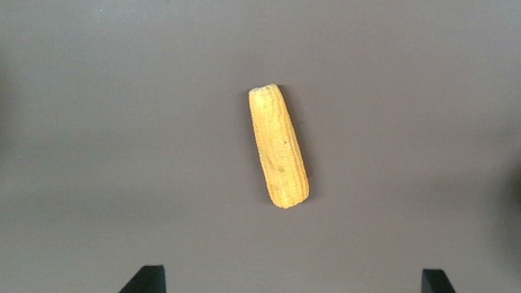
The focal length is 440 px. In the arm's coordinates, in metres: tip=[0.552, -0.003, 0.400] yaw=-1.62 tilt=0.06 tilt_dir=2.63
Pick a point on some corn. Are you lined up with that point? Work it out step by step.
Corn: pixel (280, 146)
Where the gripper would land: (323, 113)
Gap right in the image ≈ -0.051 m
Gap up in the image ≈ -0.032 m
Image right, in the arm's axes = (cos(yaw), sin(yaw)) = (cos(-1.62), sin(-1.62)) = (-0.049, -0.999)
Image up, in the arm's axes = (-sin(yaw), cos(yaw)) = (0.999, -0.049)
Move = gap right * image right + gap up * image up = -0.051 * (-0.049, -0.999) + (-0.032) * (0.999, -0.049) = (-0.029, 0.053) m
New position = tip + move = (0.552, -0.003) + (-0.029, 0.053) = (0.523, 0.050) m
Distance to move = sqrt((-0.029)^2 + 0.053^2) = 0.060 m
Lined up (within 0.02 m)? 0.060 >= 0.02, so no
